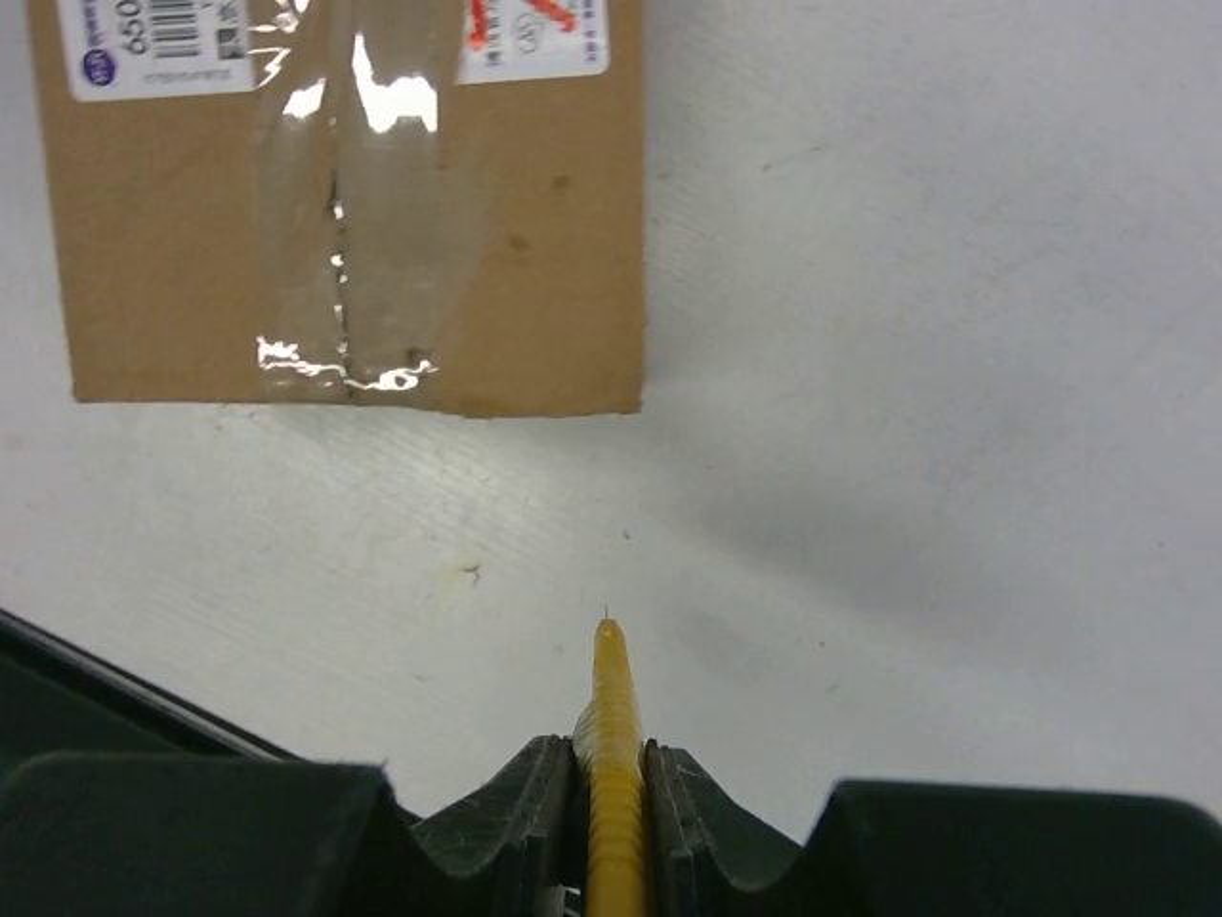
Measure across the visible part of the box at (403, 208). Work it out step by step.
Real size: about 13.3 cm
Endpoints: (52, 208), (640, 208)
Size in pixels = 640 - 52 = 588 px
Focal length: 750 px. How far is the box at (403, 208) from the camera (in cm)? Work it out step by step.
Depth = focal length * real size / size in pixels = 750 * 13.3 / 588 = 17.0 cm
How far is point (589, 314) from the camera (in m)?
0.177
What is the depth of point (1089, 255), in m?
0.259
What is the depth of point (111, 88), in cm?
16.0
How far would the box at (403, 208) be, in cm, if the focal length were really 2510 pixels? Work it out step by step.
Depth = focal length * real size / size in pixels = 2510 * 13.3 / 588 = 56.8 cm
